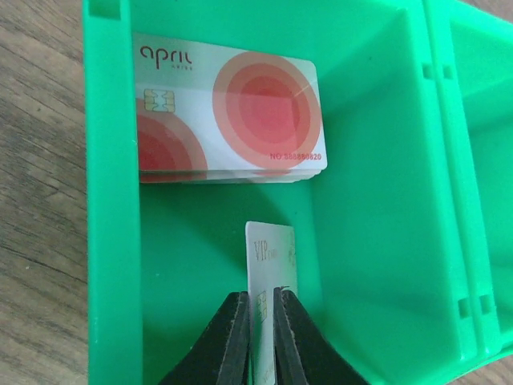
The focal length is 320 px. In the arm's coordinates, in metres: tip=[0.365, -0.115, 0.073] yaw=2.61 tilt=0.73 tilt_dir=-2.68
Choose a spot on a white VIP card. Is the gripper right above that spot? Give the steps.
White VIP card: pixel (269, 242)
Going straight down, the gripper lands at: (261, 309)
Error right in the picture ≈ 0.011 m
Error up in the picture ≈ 0.020 m
Picture right, in the arm's axes = (cos(yaw), sin(yaw)) = (cos(2.61), sin(2.61)) = (-0.862, 0.507)
Picture up, in the arm's axes = (-sin(yaw), cos(yaw)) = (-0.507, -0.862)
Move = error right * picture right + error up * picture up = 0.011 * (-0.862, 0.507) + 0.020 * (-0.507, -0.862) = (-0.020, -0.012) m
Target = tip + move = (0.365, -0.115) + (-0.020, -0.012) = (0.345, -0.127) m
Distance to move = sqrt((-0.020)^2 + (-0.012)^2) = 0.023 m
Lined up (within 0.02 m)? 0.023 >= 0.02, so no
